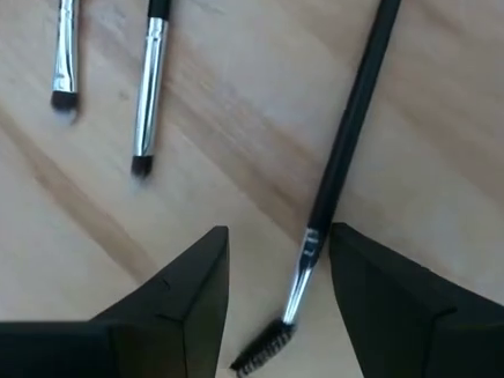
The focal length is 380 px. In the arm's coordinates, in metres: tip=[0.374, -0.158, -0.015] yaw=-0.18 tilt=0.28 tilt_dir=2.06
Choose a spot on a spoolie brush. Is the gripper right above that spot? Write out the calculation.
Spoolie brush: pixel (275, 336)
Spot straight below the gripper: (273, 239)
Offset right in the picture: about 0.001 m
Offset up in the picture: about -0.028 m
Picture right, in the arm's axes = (cos(yaw), sin(yaw)) = (cos(-0.18), sin(-0.18)) = (0.984, -0.179)
Picture up, in the arm's axes = (-sin(yaw), cos(yaw)) = (0.179, 0.984)
Move = offset right * picture right + offset up * picture up = 0.001 * (0.984, -0.179) + (-0.028) * (0.179, 0.984) = (-0.004, -0.028) m
Target = tip + move = (0.374, -0.158) + (-0.004, -0.028) = (0.370, -0.186) m
Distance to move = sqrt((-0.004)^2 + (-0.028)^2) = 0.028 m
Lined up (within 0.02 m)? 0.028 >= 0.02, so no
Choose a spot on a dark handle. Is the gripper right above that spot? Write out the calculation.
Dark handle: pixel (365, 81)
Spot straight below the gripper: (273, 239)
Offset right in the picture: about 0.023 m
Offset up in the picture: about 0.043 m
Picture right, in the arm's axes = (cos(yaw), sin(yaw)) = (cos(-0.18), sin(-0.18)) = (0.984, -0.179)
Picture up, in the arm's axes = (-sin(yaw), cos(yaw)) = (0.179, 0.984)
Move = offset right * picture right + offset up * picture up = 0.023 * (0.984, -0.179) + 0.043 * (0.179, 0.984) = (0.030, 0.038) m
Target = tip + move = (0.374, -0.158) + (0.030, 0.038) = (0.404, -0.120) m
Distance to move = sqrt(0.030^2 + 0.038^2) = 0.048 m
Lined up (within 0.02 m)? 0.048 >= 0.02, so no
